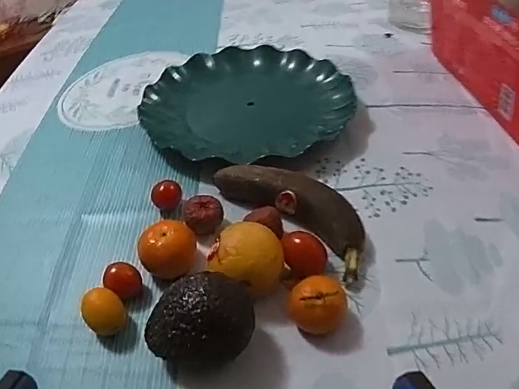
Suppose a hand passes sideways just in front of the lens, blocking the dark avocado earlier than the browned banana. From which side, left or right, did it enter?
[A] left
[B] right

[A] left

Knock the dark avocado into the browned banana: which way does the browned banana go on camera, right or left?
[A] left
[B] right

[B] right

